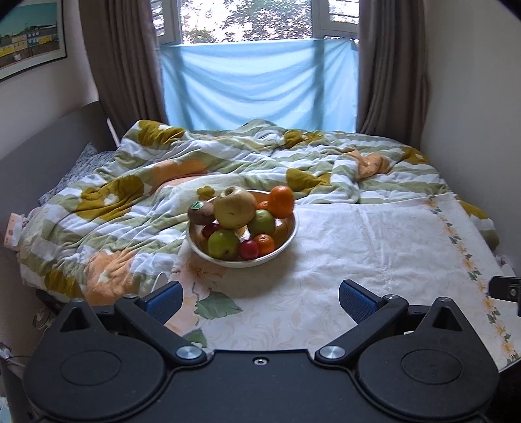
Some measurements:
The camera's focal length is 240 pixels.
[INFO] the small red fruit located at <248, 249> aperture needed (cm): 3.1
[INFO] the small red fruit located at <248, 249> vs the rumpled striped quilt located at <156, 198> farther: rumpled striped quilt
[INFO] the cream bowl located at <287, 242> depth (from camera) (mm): 377
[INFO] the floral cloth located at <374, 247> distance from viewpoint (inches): 15.7
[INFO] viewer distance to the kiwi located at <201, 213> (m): 0.390
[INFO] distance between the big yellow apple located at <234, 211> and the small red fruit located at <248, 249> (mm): 59
